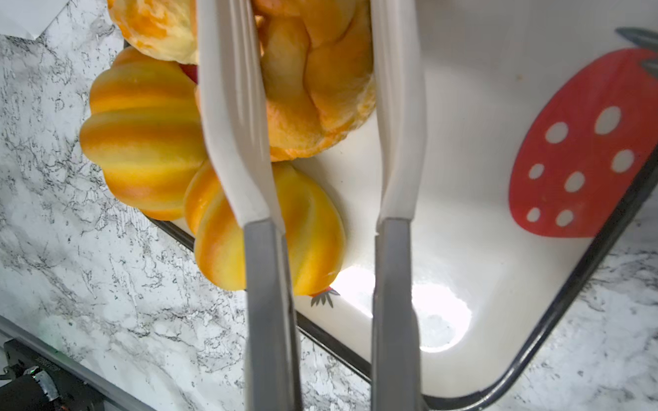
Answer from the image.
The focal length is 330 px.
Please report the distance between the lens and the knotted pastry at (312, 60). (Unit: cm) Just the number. 11.9
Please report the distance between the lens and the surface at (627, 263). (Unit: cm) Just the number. 12.3
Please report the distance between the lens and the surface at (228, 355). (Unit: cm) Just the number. 24.5
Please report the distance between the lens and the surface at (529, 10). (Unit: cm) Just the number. 12.2
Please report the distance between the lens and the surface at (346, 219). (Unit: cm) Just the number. 17.5
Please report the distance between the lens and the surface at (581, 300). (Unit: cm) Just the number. 13.2
